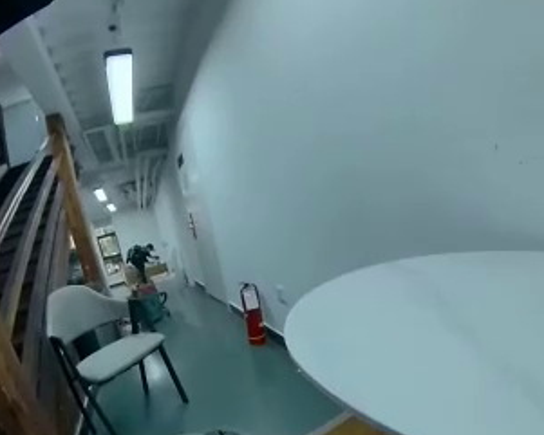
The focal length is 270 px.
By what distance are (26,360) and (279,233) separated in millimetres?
1327

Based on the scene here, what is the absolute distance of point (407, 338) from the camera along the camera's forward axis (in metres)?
0.252

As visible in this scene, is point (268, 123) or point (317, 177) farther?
point (268, 123)

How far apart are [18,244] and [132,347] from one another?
0.715 meters

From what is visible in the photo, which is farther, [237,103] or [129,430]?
[237,103]

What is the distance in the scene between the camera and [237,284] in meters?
2.370

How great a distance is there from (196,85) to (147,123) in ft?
4.601

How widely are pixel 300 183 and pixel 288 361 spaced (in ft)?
3.467

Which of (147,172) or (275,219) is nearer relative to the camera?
(275,219)

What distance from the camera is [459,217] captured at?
0.661 meters

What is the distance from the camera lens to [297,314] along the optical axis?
0.367 m

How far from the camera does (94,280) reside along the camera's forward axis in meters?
2.199

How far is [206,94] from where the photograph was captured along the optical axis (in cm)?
211.0

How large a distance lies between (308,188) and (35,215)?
134.6 centimetres

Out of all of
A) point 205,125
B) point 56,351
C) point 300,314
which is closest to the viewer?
point 300,314

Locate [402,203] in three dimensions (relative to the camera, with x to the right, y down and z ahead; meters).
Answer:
(0.386, -0.056, 0.819)

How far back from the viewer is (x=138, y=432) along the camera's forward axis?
95.9cm

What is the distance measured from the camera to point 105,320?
1.229 metres

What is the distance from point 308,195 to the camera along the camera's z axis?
1240 mm

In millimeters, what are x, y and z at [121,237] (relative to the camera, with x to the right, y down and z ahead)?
(-2492, 228, 4193)

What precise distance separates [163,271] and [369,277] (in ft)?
14.892

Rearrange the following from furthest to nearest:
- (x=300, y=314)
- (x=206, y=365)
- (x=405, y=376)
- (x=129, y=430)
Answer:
(x=206, y=365) > (x=129, y=430) > (x=300, y=314) > (x=405, y=376)

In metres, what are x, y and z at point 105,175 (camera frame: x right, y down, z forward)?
(-2.657, -0.817, 4.101)
